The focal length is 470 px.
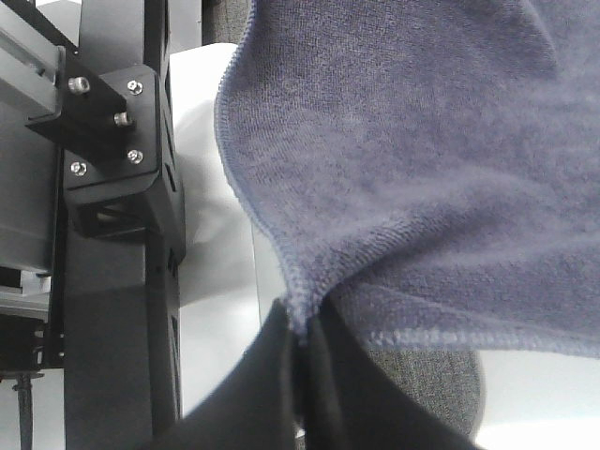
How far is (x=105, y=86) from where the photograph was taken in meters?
0.29

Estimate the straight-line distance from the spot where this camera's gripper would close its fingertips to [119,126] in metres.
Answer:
0.23

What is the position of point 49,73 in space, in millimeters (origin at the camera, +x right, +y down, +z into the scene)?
(-134, -72, 253)

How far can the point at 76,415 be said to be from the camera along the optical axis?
1.078ft

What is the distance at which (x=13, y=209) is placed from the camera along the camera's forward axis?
352mm

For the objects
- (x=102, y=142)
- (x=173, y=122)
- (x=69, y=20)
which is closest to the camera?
(x=102, y=142)

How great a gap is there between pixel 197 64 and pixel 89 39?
19.1 centimetres

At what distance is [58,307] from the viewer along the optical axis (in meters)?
0.37

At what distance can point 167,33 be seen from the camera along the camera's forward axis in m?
0.46

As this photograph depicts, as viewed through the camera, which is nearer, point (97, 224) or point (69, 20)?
point (97, 224)

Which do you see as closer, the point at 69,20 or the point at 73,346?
the point at 73,346

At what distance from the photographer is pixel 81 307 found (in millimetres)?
365

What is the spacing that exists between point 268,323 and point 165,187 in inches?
9.69

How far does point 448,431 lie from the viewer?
6.5 cm

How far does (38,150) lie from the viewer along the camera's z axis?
386mm

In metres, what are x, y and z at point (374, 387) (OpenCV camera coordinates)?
(0.012, 0.029, 0.077)

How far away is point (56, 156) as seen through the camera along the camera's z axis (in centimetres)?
40.6

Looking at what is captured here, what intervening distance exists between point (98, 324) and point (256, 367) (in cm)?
31.3

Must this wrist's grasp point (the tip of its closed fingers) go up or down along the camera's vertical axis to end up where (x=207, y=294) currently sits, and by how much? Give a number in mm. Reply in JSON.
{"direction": "down", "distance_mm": 62}

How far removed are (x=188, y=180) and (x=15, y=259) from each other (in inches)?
8.92

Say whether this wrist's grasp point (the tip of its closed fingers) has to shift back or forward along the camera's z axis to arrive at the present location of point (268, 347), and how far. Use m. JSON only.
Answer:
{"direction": "back", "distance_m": 0.031}

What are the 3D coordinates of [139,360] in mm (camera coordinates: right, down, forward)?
(-114, 108, 335)

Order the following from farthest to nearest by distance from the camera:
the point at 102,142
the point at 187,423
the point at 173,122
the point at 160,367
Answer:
1. the point at 173,122
2. the point at 160,367
3. the point at 102,142
4. the point at 187,423

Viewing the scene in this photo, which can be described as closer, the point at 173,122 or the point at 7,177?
the point at 7,177

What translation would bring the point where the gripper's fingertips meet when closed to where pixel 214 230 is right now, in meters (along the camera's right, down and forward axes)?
(-0.097, -0.007, 0.408)

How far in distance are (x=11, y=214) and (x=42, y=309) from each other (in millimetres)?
80

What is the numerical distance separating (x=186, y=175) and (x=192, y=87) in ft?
0.39
